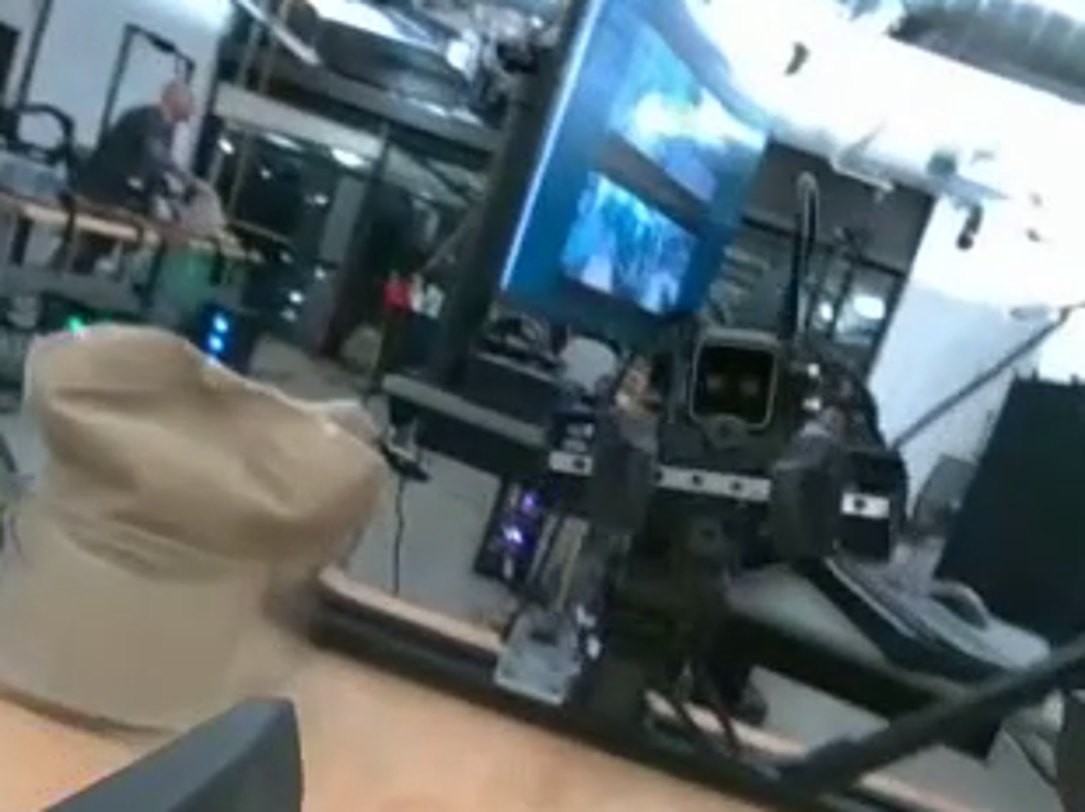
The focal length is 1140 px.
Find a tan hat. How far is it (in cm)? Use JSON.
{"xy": [208, 488], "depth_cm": 57.0}
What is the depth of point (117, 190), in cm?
516.5
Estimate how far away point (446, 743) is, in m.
0.693
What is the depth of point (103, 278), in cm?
521.5
